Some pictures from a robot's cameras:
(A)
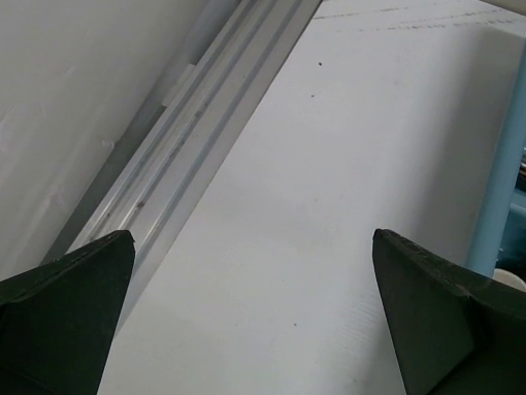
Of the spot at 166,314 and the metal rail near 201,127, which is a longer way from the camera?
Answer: the metal rail near 201,127
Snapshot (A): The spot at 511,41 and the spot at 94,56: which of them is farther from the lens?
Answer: the spot at 511,41
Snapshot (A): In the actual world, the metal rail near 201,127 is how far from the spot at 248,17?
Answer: 180mm
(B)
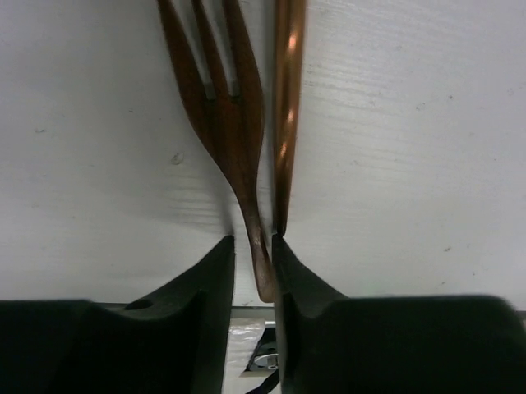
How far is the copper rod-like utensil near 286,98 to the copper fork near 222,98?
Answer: 19mm
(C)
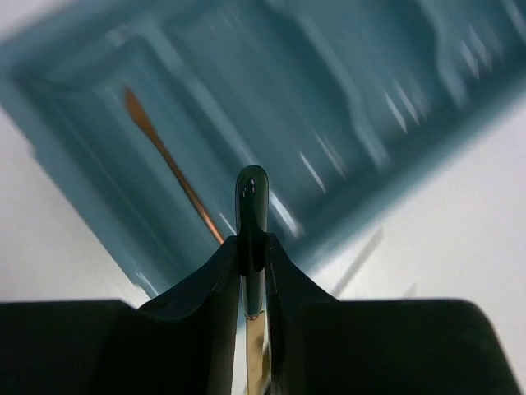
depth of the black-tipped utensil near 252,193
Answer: 132mm
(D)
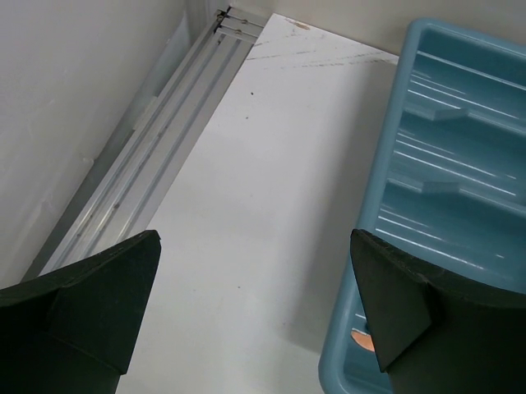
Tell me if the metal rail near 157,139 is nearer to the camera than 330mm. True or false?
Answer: false
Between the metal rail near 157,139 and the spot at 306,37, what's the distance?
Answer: 313mm
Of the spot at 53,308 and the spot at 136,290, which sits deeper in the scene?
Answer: the spot at 136,290
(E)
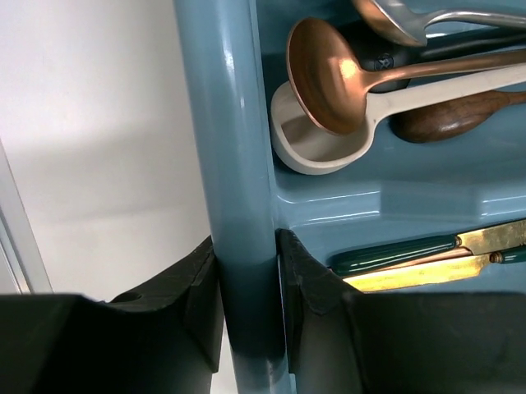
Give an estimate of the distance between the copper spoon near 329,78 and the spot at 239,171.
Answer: 71mm
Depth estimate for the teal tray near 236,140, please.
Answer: 97mm
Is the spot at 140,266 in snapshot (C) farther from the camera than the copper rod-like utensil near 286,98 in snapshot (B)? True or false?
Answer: true
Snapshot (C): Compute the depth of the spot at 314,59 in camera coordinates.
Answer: 331mm
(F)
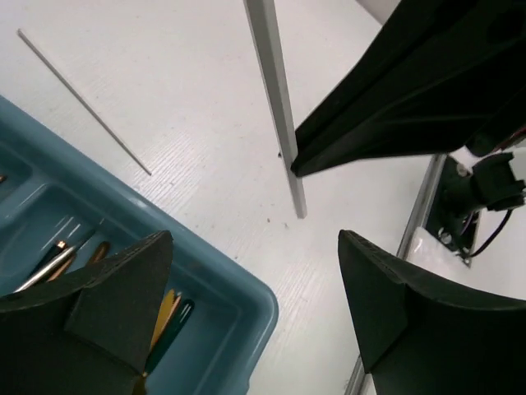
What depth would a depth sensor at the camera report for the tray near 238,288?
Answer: 306mm
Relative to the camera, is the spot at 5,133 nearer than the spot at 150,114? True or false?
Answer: true
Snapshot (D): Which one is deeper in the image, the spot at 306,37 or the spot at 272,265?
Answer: the spot at 306,37
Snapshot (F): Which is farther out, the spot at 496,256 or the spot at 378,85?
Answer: the spot at 496,256
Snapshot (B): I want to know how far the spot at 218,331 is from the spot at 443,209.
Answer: 112mm
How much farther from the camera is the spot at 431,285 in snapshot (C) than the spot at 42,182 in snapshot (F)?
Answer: 114mm
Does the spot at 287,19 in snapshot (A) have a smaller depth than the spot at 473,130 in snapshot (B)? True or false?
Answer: false
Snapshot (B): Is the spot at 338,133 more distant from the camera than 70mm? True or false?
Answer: true
